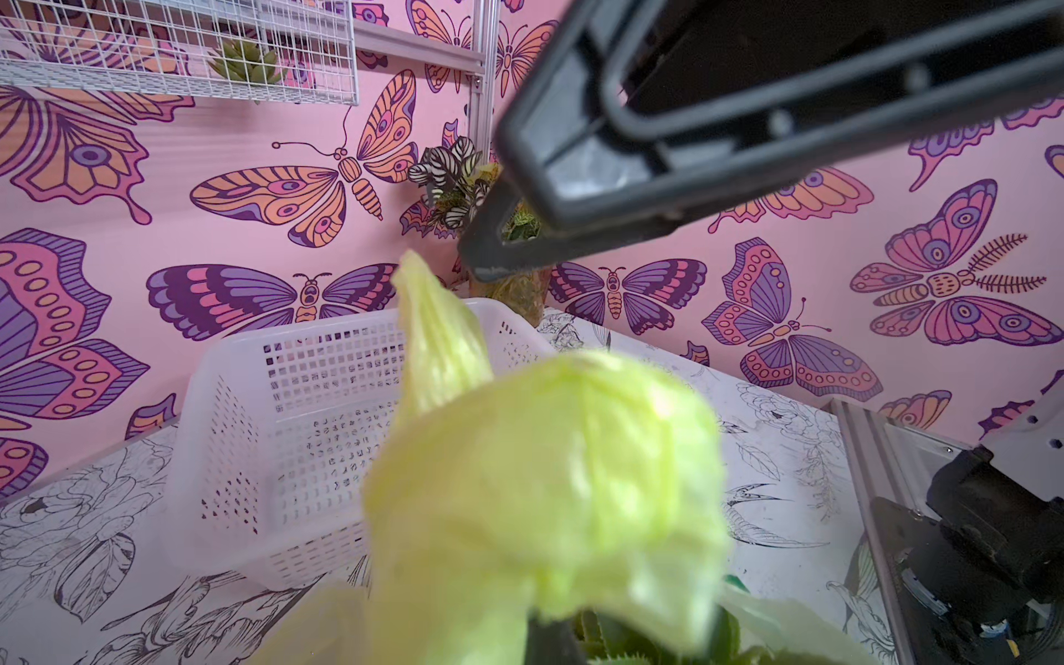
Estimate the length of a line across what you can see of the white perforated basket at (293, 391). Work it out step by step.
Physical size ≈ 24.3 cm
Opposite edges: (254, 579), (306, 322)
Size in pixels = sqrt((306 - 254)^2 + (579 - 322)^2) = 262 px
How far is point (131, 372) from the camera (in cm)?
41.2
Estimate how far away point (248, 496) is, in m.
0.350
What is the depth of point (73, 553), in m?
0.306
